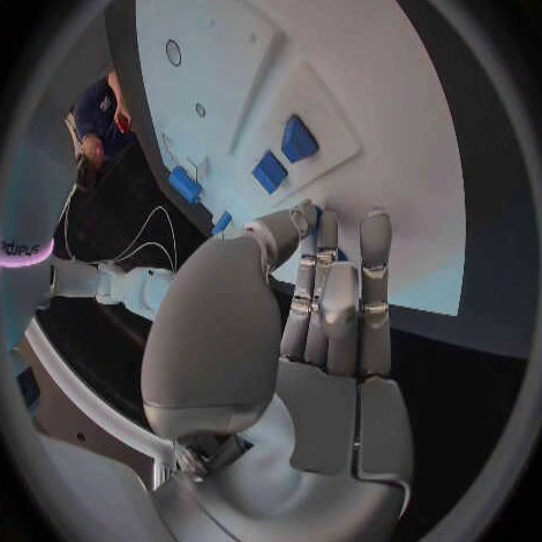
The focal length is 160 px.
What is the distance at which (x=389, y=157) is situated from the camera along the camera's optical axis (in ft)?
0.212

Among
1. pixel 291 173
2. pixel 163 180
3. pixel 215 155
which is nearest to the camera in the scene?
pixel 291 173

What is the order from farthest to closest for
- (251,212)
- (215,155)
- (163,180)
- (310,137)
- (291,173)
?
(163,180)
(251,212)
(215,155)
(291,173)
(310,137)

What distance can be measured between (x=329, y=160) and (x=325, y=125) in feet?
0.064

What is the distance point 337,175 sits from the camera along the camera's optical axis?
0.320ft

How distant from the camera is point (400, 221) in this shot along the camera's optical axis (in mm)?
88

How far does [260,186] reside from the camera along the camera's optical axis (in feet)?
0.507

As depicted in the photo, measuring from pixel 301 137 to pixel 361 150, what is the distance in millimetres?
36

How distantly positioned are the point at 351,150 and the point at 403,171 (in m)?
0.033

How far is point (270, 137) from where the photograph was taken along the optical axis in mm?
97

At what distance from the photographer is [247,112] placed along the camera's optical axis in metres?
0.093

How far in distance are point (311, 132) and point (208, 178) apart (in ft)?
0.618

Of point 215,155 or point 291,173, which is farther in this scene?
point 215,155

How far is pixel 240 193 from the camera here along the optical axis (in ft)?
0.636

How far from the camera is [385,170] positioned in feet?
0.235

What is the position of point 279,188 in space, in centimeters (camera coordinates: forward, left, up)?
(13.7, -0.8, 6.1)

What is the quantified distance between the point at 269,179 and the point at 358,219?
0.248 ft

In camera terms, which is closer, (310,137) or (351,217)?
(310,137)

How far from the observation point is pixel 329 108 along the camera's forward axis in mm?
60

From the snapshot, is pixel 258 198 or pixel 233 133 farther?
pixel 258 198

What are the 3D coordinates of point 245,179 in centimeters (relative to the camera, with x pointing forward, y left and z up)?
(16.2, 2.9, 8.1)

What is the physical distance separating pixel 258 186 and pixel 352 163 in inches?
3.88

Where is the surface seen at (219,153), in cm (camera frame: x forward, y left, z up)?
(15.0, 5.7, 10.3)
